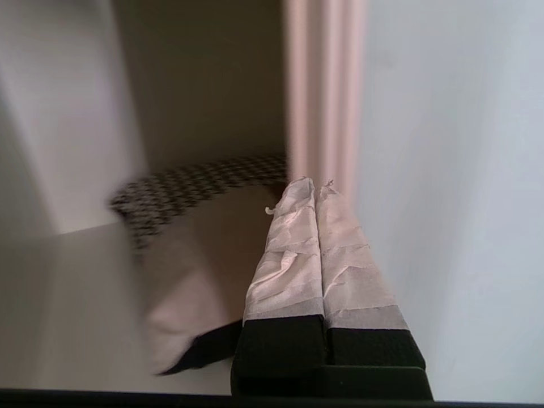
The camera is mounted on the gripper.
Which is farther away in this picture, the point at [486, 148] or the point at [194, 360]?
The point at [194, 360]
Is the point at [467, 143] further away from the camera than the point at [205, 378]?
No
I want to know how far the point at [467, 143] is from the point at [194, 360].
33.5cm
